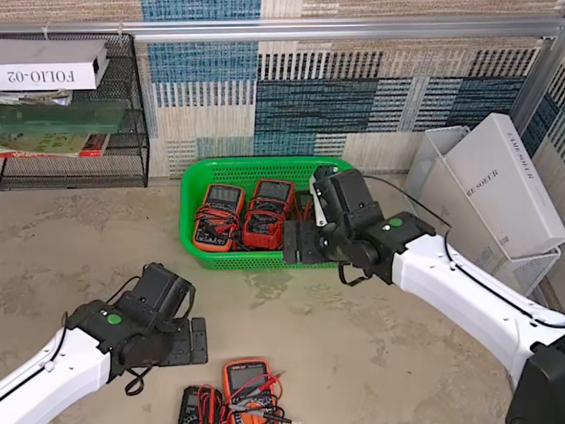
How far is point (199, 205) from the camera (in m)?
1.09
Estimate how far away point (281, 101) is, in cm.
111.5
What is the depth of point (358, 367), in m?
0.95
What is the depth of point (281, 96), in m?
1.10
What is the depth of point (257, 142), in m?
1.20
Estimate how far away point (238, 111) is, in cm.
112.9
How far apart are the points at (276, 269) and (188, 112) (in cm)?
38.5
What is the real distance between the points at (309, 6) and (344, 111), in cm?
26.3
